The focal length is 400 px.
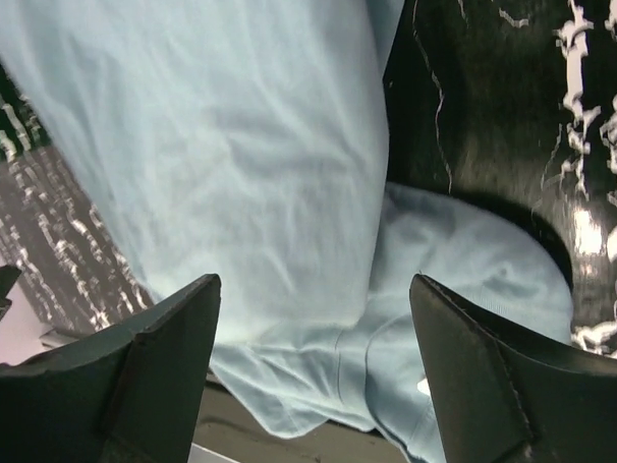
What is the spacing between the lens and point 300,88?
227 mm

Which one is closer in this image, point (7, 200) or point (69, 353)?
point (69, 353)

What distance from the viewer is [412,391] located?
0.956 feet

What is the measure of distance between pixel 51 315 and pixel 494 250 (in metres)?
0.732

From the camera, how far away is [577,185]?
18.5 cm

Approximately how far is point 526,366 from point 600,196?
0.513 ft

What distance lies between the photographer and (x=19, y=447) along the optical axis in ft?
0.185

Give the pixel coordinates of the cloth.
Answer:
(243, 137)

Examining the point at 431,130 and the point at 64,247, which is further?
the point at 64,247

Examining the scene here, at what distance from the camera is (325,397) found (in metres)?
0.326

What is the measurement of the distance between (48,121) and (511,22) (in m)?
0.437

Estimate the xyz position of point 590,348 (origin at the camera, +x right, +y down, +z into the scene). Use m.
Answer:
(0.156, 0.065, 0.214)

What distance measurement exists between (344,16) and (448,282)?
14.8cm

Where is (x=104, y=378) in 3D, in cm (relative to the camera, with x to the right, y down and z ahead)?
(-3.6, 2.6, 7.1)

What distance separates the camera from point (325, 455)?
1.306 feet

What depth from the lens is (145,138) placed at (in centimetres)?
34.0

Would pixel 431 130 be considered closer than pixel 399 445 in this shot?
Yes

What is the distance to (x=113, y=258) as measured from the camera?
47.0 centimetres
